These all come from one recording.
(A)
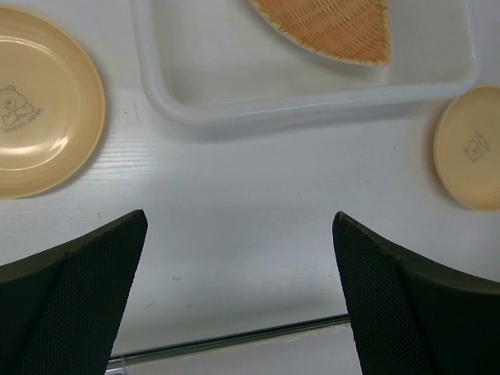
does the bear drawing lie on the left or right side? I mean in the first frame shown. left
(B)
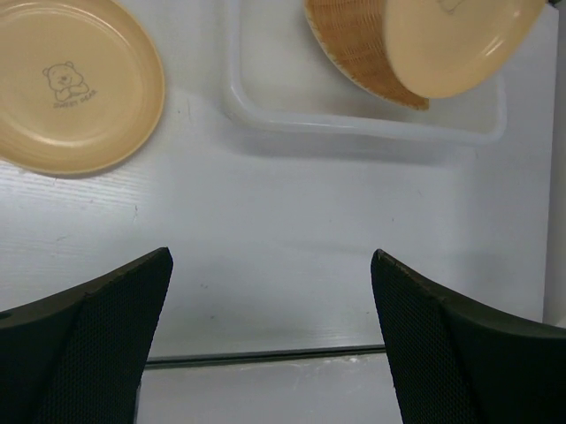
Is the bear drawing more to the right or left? left
